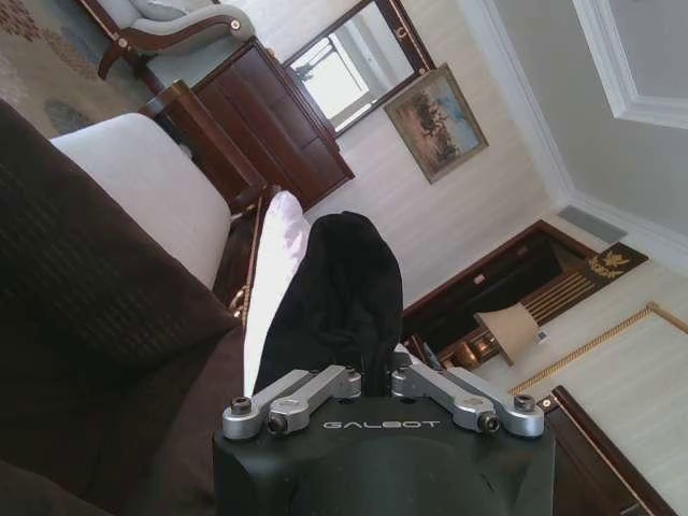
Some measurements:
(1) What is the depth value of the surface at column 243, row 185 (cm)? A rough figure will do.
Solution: 164 cm
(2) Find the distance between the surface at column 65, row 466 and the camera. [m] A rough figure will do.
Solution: 0.46 m
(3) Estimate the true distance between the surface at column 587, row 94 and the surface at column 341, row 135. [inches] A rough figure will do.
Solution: 71 in
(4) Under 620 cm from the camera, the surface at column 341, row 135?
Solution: yes
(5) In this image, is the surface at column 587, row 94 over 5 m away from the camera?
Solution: no
